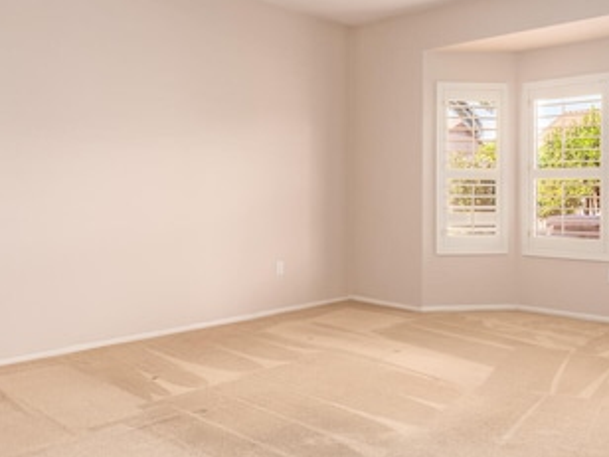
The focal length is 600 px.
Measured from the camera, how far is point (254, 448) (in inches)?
112

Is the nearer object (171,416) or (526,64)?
(171,416)

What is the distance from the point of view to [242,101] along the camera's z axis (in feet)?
17.9

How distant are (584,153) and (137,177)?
3676 millimetres

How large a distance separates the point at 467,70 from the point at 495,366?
9.58 feet

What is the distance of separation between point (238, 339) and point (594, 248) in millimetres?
3038

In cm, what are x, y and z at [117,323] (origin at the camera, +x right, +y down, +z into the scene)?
(-132, 68, 490)

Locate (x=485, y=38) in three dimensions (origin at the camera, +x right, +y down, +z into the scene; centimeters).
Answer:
(157, -166, 497)

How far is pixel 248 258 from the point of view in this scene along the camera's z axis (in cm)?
561

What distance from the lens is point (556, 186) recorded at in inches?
203

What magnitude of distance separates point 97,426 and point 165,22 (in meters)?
3.09

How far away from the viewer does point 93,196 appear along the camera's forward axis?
4732 mm

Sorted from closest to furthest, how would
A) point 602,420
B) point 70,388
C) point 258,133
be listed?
point 602,420 < point 70,388 < point 258,133

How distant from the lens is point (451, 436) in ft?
9.20

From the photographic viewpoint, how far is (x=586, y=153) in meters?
4.90

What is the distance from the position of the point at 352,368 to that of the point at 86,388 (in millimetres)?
1530

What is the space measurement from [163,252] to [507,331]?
9.17 ft

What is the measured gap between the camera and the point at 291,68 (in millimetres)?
5781

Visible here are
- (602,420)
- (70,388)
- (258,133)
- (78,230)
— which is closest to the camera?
(602,420)

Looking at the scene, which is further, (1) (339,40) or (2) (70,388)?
(1) (339,40)

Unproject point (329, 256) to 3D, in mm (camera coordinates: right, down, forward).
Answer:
(281, 269, 6211)

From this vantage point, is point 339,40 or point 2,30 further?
point 339,40

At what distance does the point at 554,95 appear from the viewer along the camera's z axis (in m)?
5.10
